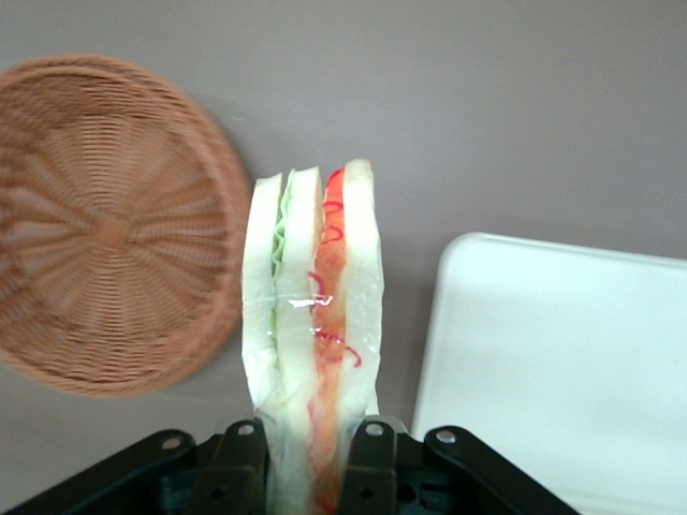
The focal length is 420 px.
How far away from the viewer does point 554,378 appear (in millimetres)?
406

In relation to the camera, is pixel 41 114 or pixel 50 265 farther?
pixel 50 265

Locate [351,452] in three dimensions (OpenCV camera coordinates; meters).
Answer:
(0.001, 0.049, 0.108)

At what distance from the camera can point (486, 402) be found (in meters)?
0.41

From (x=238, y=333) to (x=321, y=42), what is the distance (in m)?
0.28

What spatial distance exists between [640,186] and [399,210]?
221 mm

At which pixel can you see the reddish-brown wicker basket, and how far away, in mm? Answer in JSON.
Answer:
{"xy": [101, 226], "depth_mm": 393}

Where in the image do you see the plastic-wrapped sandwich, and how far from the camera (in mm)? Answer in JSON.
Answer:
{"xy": [313, 323], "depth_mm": 131}

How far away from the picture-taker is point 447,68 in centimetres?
37.3

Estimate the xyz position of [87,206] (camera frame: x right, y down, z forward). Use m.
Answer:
(-0.245, -0.054, 0.391)

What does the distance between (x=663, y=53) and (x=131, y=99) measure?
1.520 ft

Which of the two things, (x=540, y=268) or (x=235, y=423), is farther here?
(x=540, y=268)

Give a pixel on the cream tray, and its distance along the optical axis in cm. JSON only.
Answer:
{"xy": [557, 365], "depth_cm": 40.4}

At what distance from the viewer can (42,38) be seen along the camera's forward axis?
1.266ft

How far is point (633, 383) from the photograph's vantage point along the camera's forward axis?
0.40 metres

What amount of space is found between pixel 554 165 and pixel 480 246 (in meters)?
0.10

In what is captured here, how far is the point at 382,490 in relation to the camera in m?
0.09

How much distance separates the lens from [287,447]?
12.0cm

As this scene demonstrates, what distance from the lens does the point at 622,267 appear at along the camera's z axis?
38.8cm

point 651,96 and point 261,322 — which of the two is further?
point 651,96
